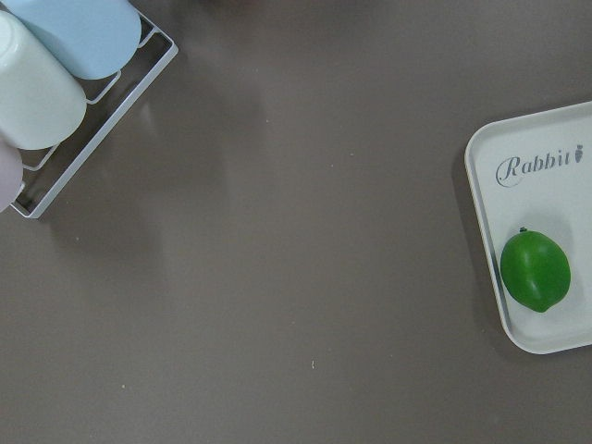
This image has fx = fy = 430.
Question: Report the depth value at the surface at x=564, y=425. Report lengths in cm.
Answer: 40.4 cm

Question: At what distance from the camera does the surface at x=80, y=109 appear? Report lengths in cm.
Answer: 35.3 cm

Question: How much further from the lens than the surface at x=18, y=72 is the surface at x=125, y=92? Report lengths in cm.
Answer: 14.2 cm

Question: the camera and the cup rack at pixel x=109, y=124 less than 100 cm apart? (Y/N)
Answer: Y

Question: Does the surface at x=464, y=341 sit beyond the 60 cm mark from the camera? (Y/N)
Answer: N

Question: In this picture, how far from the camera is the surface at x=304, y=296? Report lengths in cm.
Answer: 42.0 cm

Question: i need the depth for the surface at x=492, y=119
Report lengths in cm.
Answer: 42.0 cm

